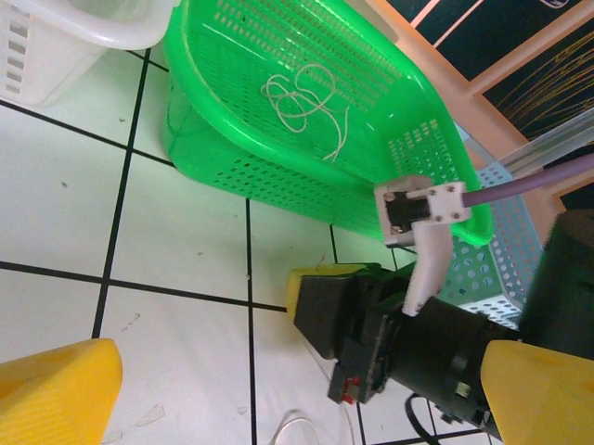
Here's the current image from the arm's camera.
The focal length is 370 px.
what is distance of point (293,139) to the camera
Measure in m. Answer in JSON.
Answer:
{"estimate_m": 0.391}
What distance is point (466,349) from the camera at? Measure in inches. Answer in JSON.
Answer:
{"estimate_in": 7.3}
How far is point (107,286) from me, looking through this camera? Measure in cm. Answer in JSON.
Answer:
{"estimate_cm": 21.0}
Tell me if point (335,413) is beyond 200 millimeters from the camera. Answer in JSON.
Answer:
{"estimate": true}
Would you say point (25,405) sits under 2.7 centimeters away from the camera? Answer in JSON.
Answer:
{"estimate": false}
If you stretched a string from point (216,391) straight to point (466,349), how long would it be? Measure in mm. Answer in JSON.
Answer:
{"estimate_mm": 146}
